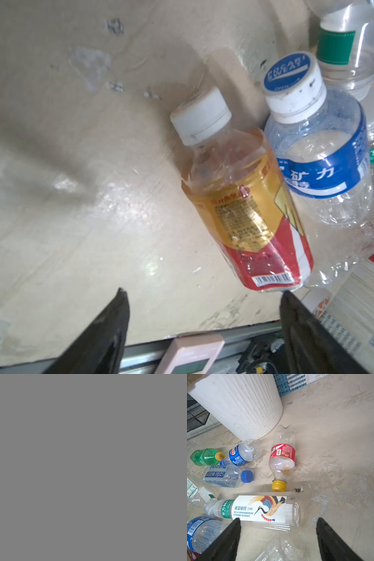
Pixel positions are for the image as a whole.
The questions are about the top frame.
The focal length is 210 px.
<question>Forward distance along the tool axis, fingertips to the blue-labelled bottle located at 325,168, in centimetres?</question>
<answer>~5.5 centimetres</answer>
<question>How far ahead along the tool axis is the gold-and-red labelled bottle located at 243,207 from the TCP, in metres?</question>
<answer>~0.030 metres</answer>
